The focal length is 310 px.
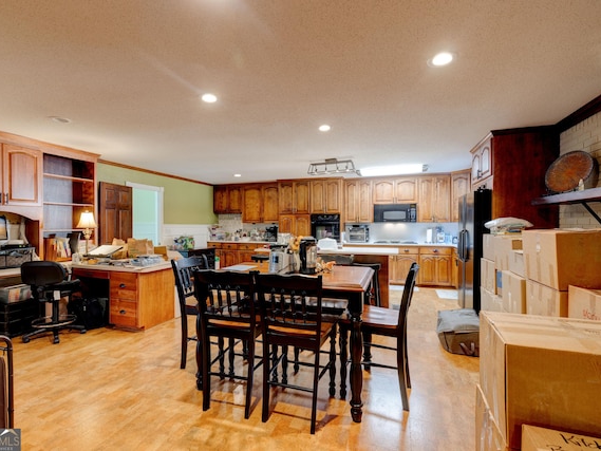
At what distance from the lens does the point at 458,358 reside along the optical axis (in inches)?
116

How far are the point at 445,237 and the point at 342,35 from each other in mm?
5653

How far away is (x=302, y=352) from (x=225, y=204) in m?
5.40

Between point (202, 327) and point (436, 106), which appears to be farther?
point (436, 106)

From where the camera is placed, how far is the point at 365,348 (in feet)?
8.43

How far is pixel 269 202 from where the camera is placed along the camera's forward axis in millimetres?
7266

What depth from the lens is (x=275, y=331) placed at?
6.59 feet

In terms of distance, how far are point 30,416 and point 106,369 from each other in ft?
2.22

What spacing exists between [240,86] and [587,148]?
3.15 metres

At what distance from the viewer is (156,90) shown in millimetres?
2298

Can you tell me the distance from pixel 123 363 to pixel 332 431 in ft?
6.50

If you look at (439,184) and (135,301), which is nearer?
(135,301)

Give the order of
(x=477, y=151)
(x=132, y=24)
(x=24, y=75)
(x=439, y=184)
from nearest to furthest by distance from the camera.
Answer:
(x=132, y=24) < (x=24, y=75) < (x=477, y=151) < (x=439, y=184)

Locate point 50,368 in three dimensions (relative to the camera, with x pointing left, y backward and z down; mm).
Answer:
(2193, -2625, 1248)

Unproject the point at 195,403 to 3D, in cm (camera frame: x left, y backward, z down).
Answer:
(74, -214, 125)

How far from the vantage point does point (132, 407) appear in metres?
2.08

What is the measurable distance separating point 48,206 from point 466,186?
22.7ft

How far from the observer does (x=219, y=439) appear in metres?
1.78

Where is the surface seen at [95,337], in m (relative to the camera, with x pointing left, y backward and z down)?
(2.29, -3.36, 1.25)

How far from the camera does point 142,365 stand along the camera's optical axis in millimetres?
2692

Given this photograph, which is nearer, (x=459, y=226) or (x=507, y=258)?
(x=507, y=258)

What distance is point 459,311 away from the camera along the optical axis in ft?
12.0

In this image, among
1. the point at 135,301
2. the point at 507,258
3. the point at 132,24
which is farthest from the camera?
the point at 135,301
